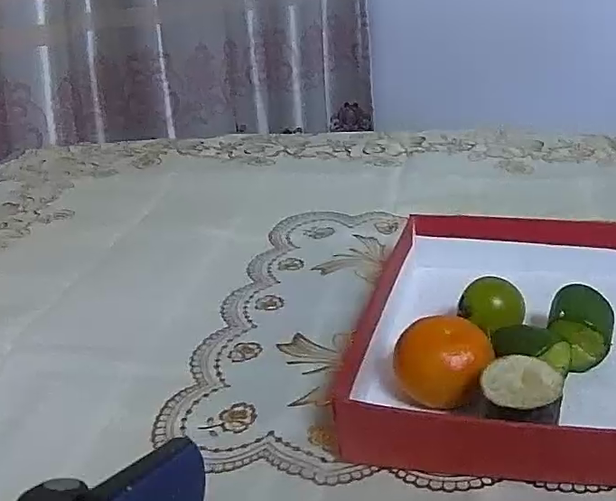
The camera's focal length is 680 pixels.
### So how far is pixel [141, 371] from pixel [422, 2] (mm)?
1090mm.

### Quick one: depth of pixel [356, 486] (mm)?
249mm.

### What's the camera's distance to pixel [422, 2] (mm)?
1234mm.

